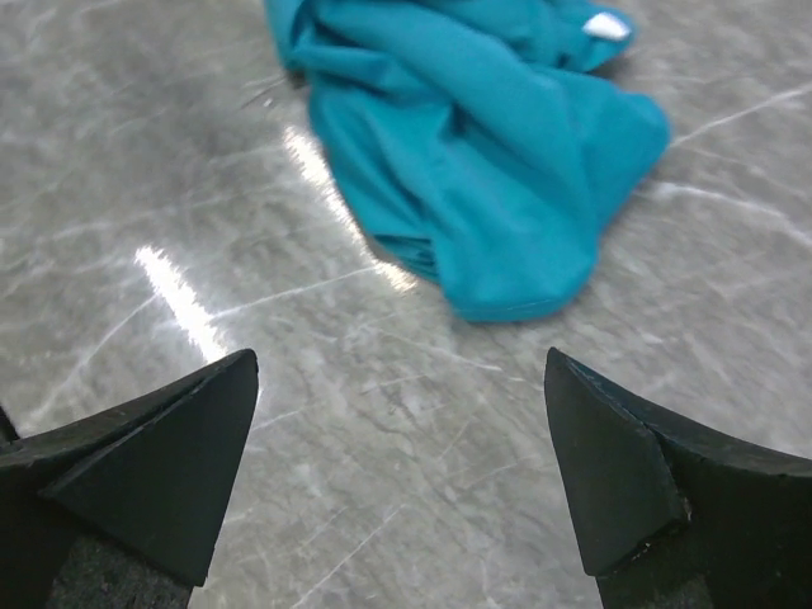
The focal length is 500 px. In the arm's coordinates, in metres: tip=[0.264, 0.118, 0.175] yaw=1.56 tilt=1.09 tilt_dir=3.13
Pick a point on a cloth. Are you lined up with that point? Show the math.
Cloth: pixel (484, 157)
Going straight down, the gripper lands at: (411, 388)
Error right in the image ≈ 0.044 m
Error up in the image ≈ 0.132 m
Image right, in the arm's axes = (cos(yaw), sin(yaw)) = (cos(1.56), sin(1.56)) = (0.011, 1.000)
Image up, in the arm's axes = (-sin(yaw), cos(yaw)) = (-1.000, 0.011)
Move = error right × image right + error up × image up = 0.044 × (0.011, 1.000) + 0.132 × (-1.000, 0.011) = (-0.132, 0.045) m
Goal = tip + move = (0.264, 0.118) + (-0.132, 0.045) = (0.132, 0.163) m
Length of the move = √((-0.132)² + 0.045²) = 0.139 m
Lined up (within 0.02 m)? 0.139 ≥ 0.02, so no
